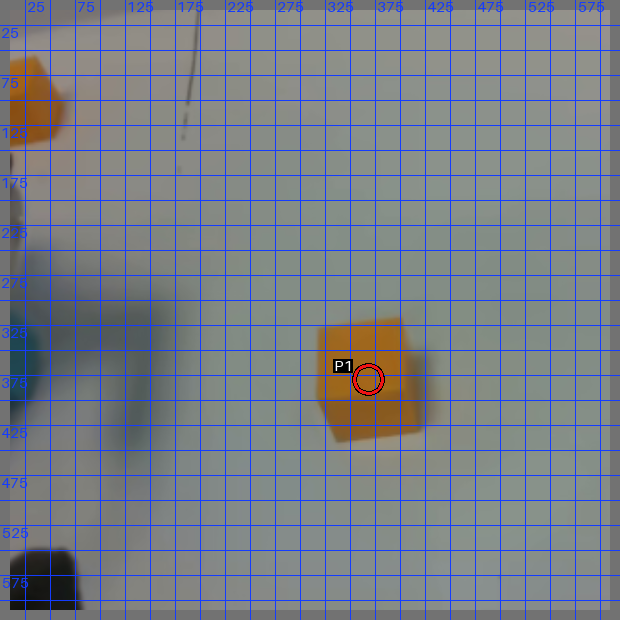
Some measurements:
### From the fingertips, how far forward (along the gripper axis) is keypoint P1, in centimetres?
20.4 centimeters.

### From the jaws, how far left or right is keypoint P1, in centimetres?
0.2 centimeters to the left.

